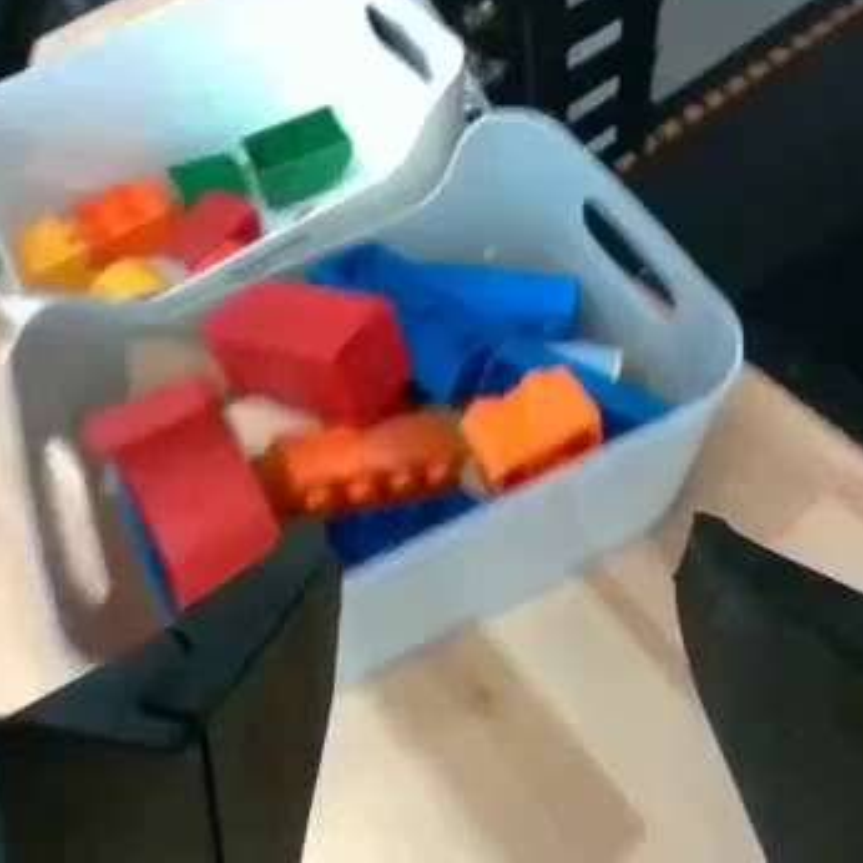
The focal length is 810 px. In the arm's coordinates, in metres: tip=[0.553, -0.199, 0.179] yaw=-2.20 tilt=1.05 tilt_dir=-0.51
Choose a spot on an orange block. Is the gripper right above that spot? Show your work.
Orange block: pixel (532, 427)
Where the gripper would land: (576, 831)
Error right in the picture ≈ 0.002 m
Error up in the picture ≈ 0.091 m
Picture right, in the arm's axes = (cos(yaw), sin(yaw)) = (cos(-2.20), sin(-2.20)) = (-0.589, -0.808)
Picture up, in the arm's axes = (-sin(yaw), cos(yaw)) = (0.808, -0.589)
Move = error right × picture right + error up × picture up = 0.002 × (-0.589, -0.808) + 0.091 × (0.808, -0.589) = (0.072, -0.055) m
Target = tip + move = (0.553, -0.199) + (0.072, -0.055) = (0.625, -0.254) m
Distance to move = √(0.072² + (-0.055)²) = 0.091 m
Lined up (within 0.02 m)? 0.091 ≥ 0.02, so no
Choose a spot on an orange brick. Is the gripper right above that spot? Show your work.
Orange brick: pixel (128, 215)
Where the gripper would land: (576, 831)
Error right in the picture ≈ -0.163 m
Error up in the picture ≈ 0.236 m
Picture right, in the arm's axes = (cos(yaw), sin(yaw)) = (cos(-2.20), sin(-2.20)) = (-0.589, -0.808)
Picture up, in the arm's axes = (-sin(yaw), cos(yaw)) = (0.808, -0.589)
Move = error right × picture right + error up × picture up = -0.163 × (-0.589, -0.808) + 0.236 × (0.808, -0.589) = (0.287, -0.007) m
Target = tip + move = (0.553, -0.199) + (0.287, -0.007) = (0.840, -0.206) m
Distance to move = √(0.287² + (-0.007)²) = 0.287 m
Lined up (within 0.02 m)? 0.287 ≥ 0.02, so no
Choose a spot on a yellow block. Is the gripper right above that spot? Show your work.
Yellow block: pixel (56, 260)
Where the gripper would land: (576, 831)
Error right in the picture ≈ -0.189 m
Error up in the picture ≈ 0.211 m
Picture right, in the arm's axes = (cos(yaw), sin(yaw)) = (cos(-2.20), sin(-2.20)) = (-0.589, -0.808)
Picture up, in the arm's axes = (-sin(yaw), cos(yaw)) = (0.808, -0.589)
Move = error right × picture right + error up × picture up = -0.189 × (-0.589, -0.808) + 0.211 × (0.808, -0.589) = (0.282, 0.028) m
Target = tip + move = (0.553, -0.199) + (0.282, 0.028) = (0.835, -0.171) m
Distance to move = √(0.282² + 0.028²) = 0.283 m
Lined up (within 0.02 m)? 0.283 ≥ 0.02, so no
